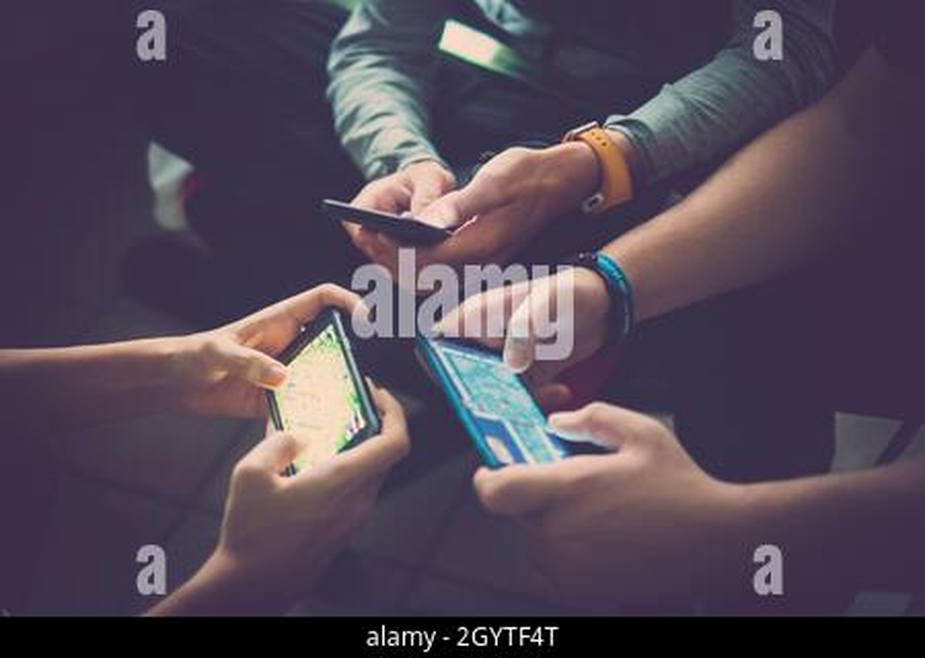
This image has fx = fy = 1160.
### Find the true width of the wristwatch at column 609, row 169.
My estimate is 42 millimetres.

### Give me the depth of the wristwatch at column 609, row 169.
863 millimetres from the camera.

